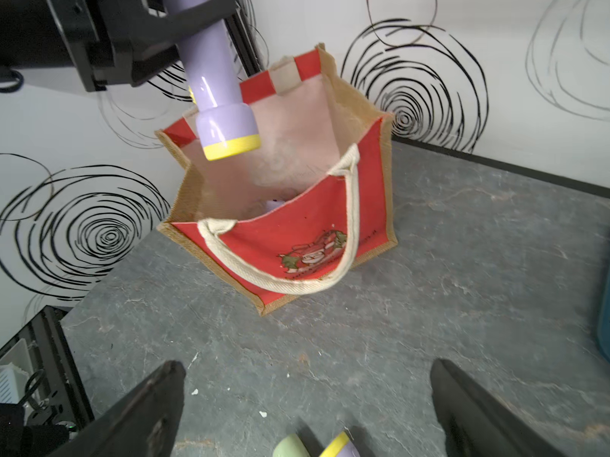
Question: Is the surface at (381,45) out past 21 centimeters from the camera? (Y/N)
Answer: Y.

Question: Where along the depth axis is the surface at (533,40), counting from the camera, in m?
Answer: The surface at (533,40) sits about 0.342 meters away.

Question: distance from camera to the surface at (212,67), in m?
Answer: Somewhere near 0.184 meters.

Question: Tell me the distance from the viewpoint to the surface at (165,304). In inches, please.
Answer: About 19.5 inches from the camera.

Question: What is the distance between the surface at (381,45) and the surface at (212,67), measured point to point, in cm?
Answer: approx 42.3 centimeters

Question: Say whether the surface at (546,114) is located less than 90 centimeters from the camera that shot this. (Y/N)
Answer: Y.

